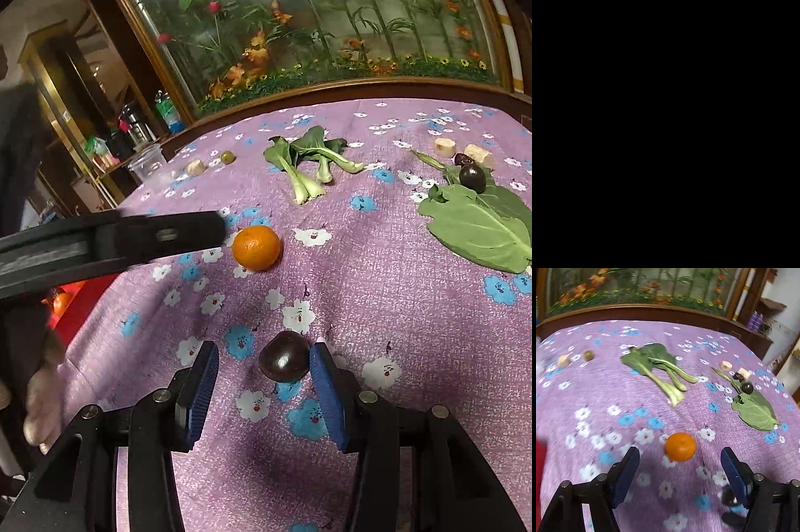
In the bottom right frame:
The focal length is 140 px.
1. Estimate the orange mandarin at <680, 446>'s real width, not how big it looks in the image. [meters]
0.037 m.
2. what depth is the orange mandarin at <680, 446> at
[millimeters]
152 mm.
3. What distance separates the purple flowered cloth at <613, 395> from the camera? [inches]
8.3 in.
